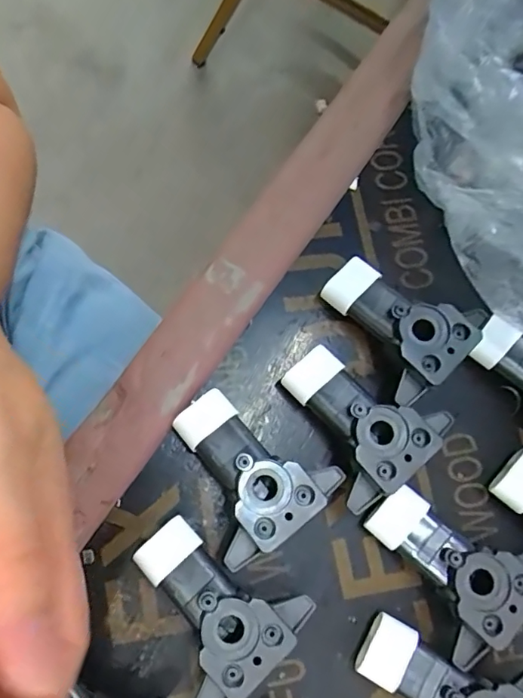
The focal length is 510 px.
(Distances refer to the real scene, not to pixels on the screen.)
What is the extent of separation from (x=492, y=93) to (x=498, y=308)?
86 millimetres

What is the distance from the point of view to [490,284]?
22.3 cm

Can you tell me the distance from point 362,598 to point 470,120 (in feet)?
0.684

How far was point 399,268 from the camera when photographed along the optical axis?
262 millimetres

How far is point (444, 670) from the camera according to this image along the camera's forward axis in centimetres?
19.9

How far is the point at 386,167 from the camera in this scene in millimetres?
275

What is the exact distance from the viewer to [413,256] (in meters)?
0.264

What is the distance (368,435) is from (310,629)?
0.085m

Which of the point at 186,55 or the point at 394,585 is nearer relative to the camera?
the point at 394,585

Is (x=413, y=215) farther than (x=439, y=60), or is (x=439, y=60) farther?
(x=413, y=215)

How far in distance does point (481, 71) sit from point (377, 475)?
0.568 feet

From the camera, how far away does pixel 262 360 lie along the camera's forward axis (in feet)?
0.767

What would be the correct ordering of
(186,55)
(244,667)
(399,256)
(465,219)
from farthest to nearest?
(186,55) > (399,256) > (465,219) > (244,667)

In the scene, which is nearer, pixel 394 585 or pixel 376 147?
pixel 394 585

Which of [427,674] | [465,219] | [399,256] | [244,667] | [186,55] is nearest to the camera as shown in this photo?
[244,667]

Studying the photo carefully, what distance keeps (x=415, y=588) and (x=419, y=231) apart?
0.551 ft

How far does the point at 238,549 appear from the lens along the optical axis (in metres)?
0.195

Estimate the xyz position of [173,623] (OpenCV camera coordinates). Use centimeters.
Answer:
(-3.7, 11.3, 19.8)

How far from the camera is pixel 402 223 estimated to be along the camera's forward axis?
0.265 meters

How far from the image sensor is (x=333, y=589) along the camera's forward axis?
0.215 m

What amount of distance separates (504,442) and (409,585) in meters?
0.081

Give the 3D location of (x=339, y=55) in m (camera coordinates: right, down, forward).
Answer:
(0.172, -0.671, 1.248)

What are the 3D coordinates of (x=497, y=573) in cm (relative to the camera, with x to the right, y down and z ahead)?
(9.1, 8.8, 20.2)
